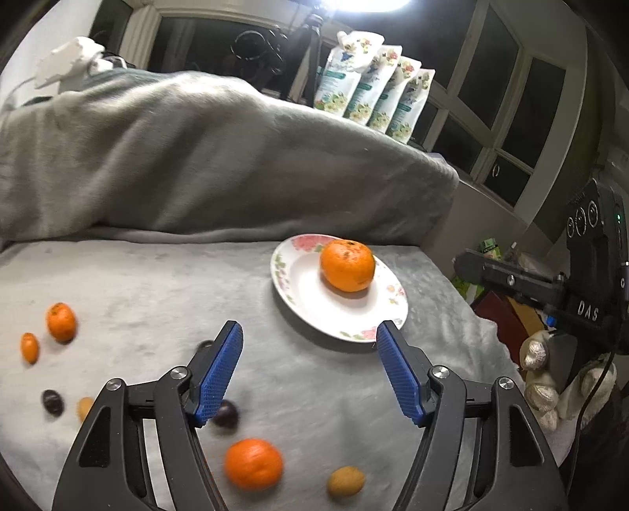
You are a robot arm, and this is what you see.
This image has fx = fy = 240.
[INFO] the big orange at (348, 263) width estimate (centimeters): 6.8
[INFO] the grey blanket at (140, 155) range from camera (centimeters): 19.9
